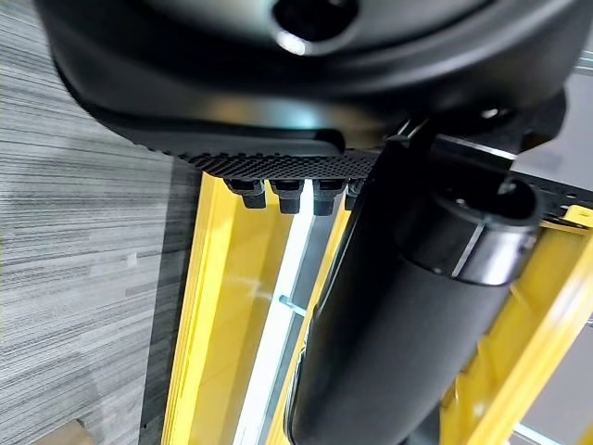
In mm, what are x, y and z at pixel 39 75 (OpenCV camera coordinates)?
(-528, -309, 538)

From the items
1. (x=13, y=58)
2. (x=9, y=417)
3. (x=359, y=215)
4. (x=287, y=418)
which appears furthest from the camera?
(x=9, y=417)

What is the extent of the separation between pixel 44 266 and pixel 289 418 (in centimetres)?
86.4

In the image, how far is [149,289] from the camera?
0.977m

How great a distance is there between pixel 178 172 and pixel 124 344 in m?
0.623

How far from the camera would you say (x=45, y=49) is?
1.740 feet

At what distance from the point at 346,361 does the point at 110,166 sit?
0.858 meters

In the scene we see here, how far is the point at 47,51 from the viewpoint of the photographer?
53.4 cm

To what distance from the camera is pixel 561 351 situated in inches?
18.60

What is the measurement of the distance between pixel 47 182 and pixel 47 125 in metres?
0.123

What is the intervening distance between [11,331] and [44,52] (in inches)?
24.95

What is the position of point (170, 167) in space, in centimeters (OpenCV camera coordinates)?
(-43.0, -20.5, 86.4)

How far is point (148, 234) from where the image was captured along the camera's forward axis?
2.918 ft

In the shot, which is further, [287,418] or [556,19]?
[287,418]

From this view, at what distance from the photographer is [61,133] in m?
0.607

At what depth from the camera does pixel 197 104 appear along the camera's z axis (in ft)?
0.158

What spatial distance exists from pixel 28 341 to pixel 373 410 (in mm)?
998

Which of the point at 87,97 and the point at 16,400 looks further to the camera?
the point at 16,400

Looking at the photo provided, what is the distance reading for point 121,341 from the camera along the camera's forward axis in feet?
3.144

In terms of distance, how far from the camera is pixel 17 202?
58.7 cm

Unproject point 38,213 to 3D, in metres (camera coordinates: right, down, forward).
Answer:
(-0.611, -0.046, 0.628)

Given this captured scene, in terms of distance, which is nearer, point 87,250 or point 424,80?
point 424,80

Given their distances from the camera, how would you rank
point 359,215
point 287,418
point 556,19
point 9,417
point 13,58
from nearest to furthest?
1. point 556,19
2. point 359,215
3. point 287,418
4. point 13,58
5. point 9,417
